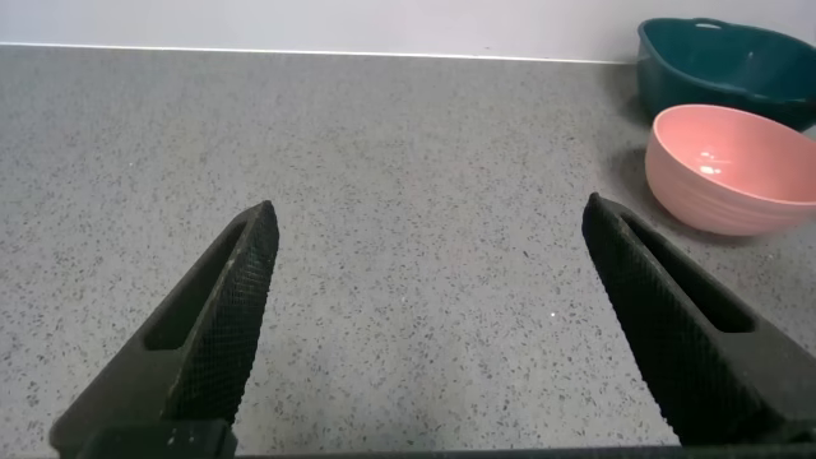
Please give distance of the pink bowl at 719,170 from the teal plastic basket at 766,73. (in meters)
~0.253 metres
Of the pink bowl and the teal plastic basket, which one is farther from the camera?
the teal plastic basket
